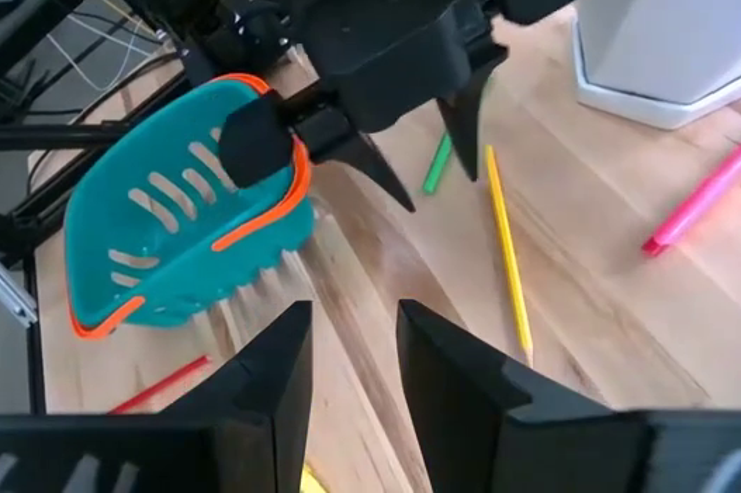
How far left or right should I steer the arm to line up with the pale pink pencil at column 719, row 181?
right 239 mm

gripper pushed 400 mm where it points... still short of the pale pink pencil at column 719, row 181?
no

